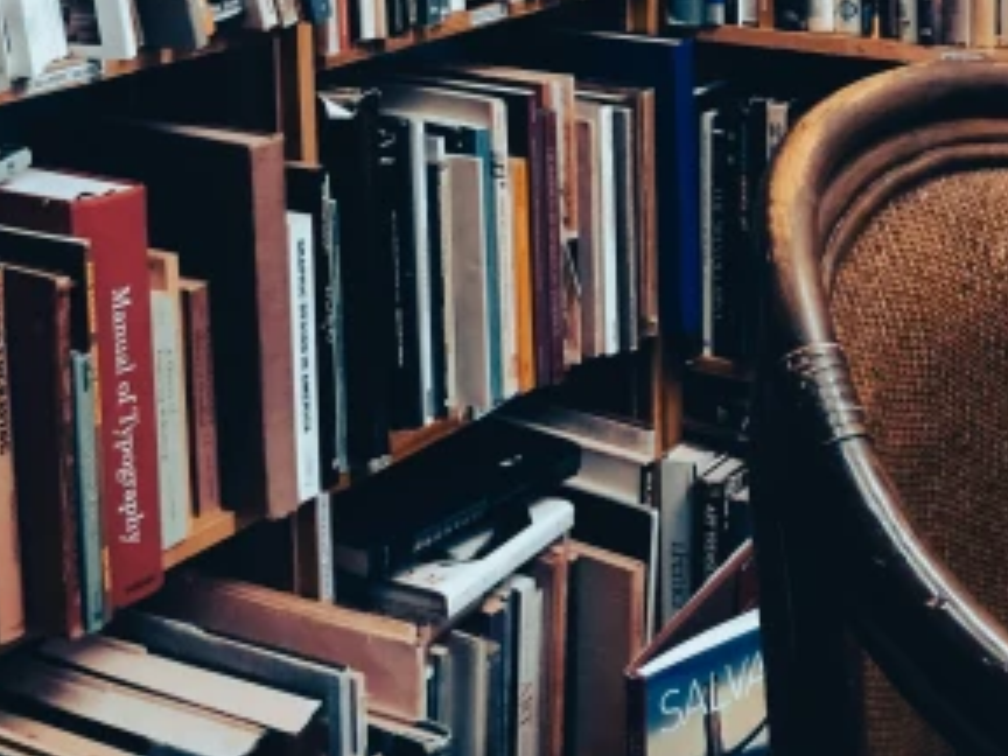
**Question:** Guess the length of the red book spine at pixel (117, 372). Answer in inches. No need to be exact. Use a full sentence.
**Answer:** Physically, the red book spine at pixel (117, 372) is about 10 in in length.

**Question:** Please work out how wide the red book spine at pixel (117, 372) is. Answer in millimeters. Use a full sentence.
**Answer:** The physical width of the red book spine at pixel (117, 372) comes out to 36 mm.

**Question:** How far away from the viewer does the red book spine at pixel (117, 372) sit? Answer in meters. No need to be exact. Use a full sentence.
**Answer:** The red book spine at pixel (117, 372) has a depth from the camera of 2.06 m.

